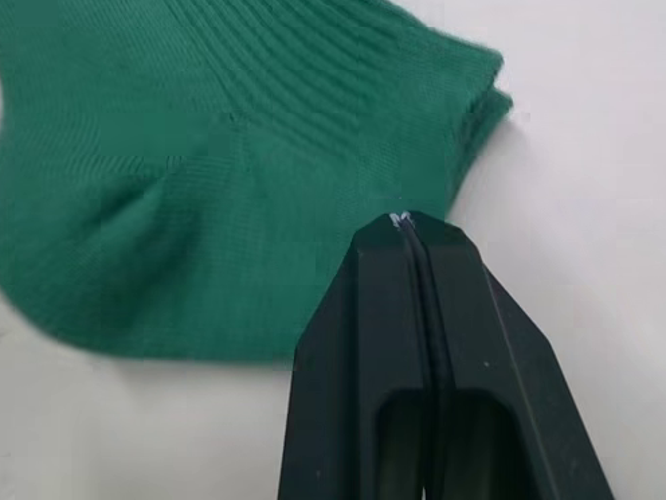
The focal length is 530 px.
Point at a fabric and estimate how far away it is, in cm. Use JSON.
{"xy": [219, 104], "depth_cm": 11.6}
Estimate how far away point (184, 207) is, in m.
0.103
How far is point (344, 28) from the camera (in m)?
0.119
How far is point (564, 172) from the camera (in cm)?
11.2
